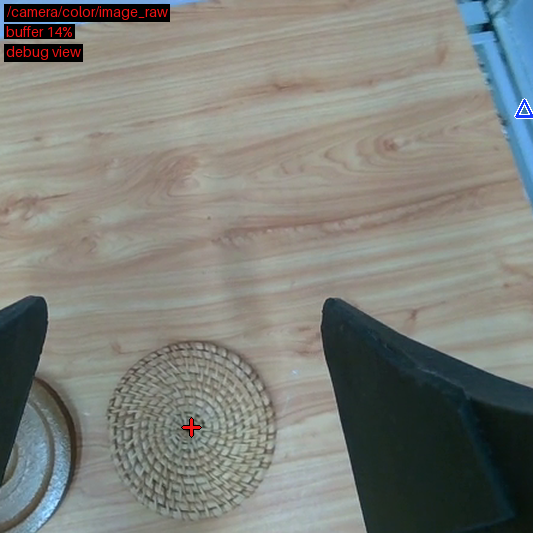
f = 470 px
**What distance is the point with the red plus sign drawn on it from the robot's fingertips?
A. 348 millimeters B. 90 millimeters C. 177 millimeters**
C.

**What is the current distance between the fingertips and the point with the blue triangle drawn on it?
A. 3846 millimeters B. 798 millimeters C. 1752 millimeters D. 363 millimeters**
D.

